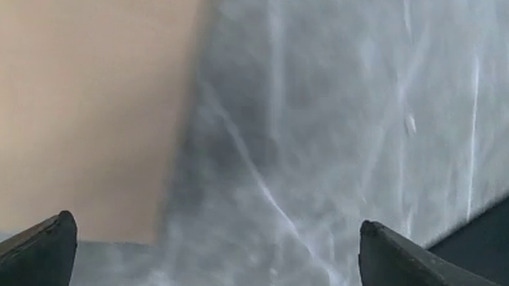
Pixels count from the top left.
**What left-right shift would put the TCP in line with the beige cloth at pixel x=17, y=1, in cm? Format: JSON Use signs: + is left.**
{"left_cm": 8.2}

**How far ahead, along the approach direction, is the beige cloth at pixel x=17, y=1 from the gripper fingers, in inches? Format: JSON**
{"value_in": 3.7}

